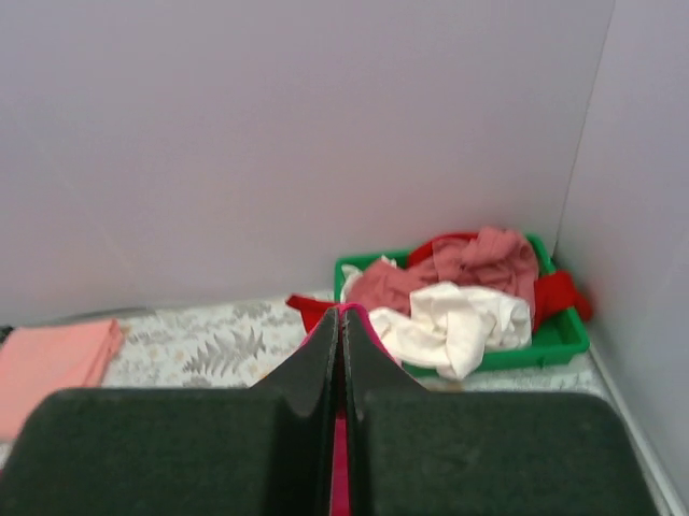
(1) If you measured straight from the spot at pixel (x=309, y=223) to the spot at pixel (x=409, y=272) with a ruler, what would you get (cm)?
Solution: 19.9cm.
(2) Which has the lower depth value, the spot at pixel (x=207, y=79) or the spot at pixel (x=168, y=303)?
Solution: The spot at pixel (x=207, y=79).
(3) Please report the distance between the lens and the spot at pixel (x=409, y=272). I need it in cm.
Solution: 75.9cm.
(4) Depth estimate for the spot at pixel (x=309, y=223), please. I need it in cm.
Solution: 74.4cm.
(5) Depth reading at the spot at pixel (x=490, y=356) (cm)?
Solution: 60.6cm.
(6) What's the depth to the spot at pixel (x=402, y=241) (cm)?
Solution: 77.6cm.
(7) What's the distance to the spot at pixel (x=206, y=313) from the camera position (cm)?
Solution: 84.8cm.
